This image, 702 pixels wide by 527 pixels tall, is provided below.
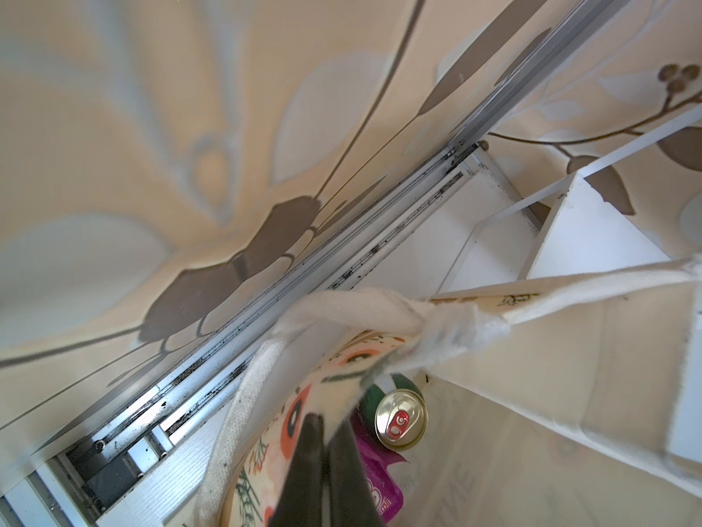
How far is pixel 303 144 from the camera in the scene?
4.66 inches

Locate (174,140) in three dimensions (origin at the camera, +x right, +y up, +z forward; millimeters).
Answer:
(-43, 28, 68)

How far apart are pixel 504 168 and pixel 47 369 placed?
2.066ft

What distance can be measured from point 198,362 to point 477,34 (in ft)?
1.379

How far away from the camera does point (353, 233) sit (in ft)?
1.564

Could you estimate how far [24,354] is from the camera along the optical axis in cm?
9.5

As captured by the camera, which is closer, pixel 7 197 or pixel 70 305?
pixel 7 197

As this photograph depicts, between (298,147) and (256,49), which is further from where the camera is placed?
(298,147)

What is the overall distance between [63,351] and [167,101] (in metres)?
0.120

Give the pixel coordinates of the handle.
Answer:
[431, 326]

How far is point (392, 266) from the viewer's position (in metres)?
0.443

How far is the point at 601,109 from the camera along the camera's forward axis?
16.35 inches

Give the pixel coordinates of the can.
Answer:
[401,420]

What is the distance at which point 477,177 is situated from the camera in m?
0.527

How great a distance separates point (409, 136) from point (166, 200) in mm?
226

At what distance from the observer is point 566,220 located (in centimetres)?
33.2

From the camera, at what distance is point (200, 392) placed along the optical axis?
0.353 m

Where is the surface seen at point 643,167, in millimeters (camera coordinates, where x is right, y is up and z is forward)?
(384, 118, 421)

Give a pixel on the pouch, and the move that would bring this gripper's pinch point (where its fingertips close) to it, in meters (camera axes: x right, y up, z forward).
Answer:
(383, 483), offset (0.030, -0.094, 0.115)

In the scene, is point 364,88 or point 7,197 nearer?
point 7,197
